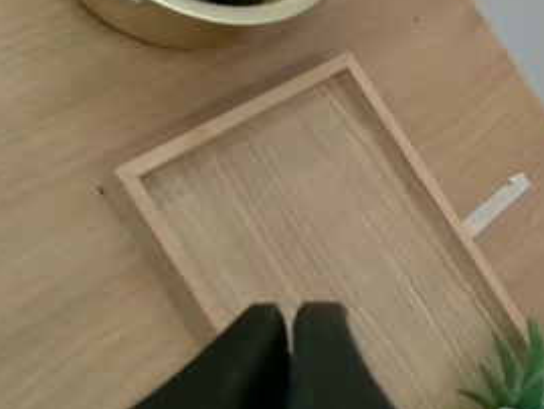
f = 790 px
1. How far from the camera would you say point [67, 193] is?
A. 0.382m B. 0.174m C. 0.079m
A
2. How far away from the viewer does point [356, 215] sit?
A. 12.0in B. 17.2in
B
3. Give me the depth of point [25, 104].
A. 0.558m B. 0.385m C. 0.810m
B
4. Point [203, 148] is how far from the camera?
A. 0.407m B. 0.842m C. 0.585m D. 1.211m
A
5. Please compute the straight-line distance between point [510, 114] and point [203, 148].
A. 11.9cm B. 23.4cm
B
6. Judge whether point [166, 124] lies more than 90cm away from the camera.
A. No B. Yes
A
